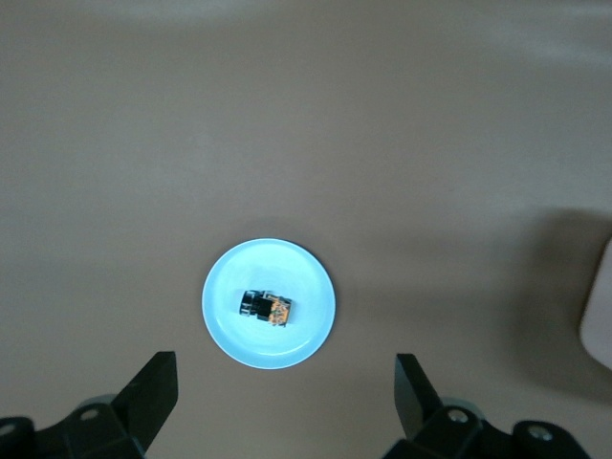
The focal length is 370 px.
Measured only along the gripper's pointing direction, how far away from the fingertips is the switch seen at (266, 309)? 33.5 cm
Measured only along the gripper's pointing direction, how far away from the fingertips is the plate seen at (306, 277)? 36.0 cm
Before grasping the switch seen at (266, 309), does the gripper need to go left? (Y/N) Y
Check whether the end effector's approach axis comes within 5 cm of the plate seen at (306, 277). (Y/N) Y
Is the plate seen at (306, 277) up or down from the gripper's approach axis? down
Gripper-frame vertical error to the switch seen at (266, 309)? down: 7.0 cm
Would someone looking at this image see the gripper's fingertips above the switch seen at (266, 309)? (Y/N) N
